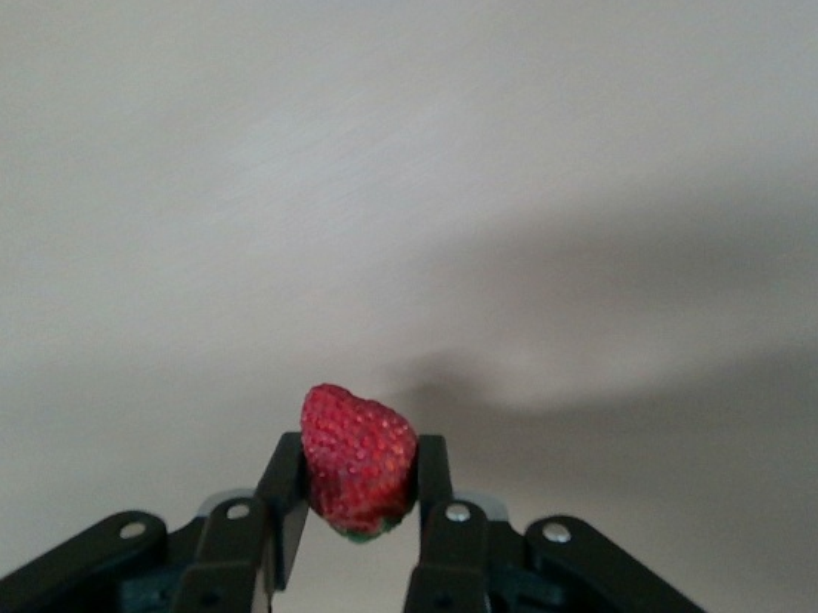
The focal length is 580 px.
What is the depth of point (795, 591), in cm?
17.6
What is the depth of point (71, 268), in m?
0.214
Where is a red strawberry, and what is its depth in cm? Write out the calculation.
Position in the image: (359, 443)
Endpoints: (358, 399), (358, 539)
Apparent span = 539 - 399 = 140 px
Real span ≈ 3.3 cm
Distance = focal length × real span / apparent span = 580 × 3.3 / 140 = 13.7 cm
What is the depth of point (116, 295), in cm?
21.1
